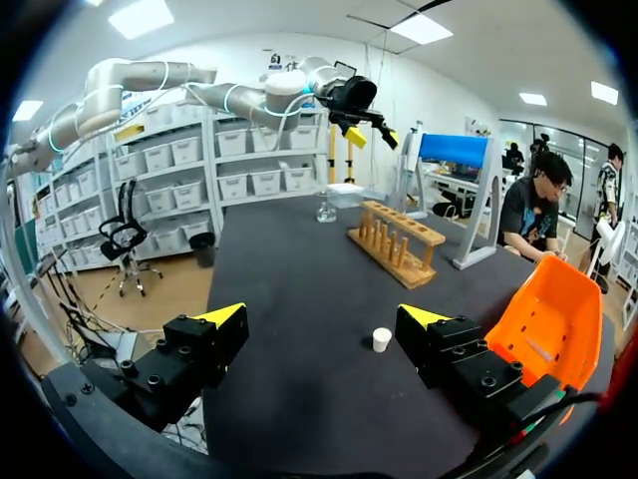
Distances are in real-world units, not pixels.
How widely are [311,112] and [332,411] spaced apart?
214.0 centimetres

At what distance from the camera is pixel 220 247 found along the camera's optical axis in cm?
47.6

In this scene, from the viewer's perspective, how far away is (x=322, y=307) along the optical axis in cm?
29.6

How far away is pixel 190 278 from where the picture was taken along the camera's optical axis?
62.39 inches

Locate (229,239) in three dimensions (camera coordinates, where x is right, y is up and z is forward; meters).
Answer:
(-0.247, -0.019, 0.519)

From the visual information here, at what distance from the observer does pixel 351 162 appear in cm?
220.5

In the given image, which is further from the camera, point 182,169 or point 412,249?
point 182,169

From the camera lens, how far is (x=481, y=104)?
3153mm

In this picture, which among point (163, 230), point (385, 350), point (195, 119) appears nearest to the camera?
point (385, 350)

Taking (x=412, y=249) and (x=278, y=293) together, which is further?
(x=412, y=249)

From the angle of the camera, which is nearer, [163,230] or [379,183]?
[163,230]

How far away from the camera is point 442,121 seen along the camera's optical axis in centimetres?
297.3

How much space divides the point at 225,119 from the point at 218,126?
28.9 cm

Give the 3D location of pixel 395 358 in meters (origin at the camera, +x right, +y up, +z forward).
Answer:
(0.084, -0.147, 0.204)

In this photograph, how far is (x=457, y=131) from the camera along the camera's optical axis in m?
3.170

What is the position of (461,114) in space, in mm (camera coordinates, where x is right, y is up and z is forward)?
(2774, 2384, 3059)

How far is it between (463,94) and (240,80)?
4132 mm

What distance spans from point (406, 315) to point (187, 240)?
2.266 meters

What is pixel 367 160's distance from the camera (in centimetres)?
275.6

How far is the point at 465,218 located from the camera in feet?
9.445

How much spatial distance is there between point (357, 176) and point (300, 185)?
1037 millimetres

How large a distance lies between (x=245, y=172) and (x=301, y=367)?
2219 millimetres

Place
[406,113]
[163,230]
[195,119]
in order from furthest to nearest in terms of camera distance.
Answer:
[406,113]
[163,230]
[195,119]
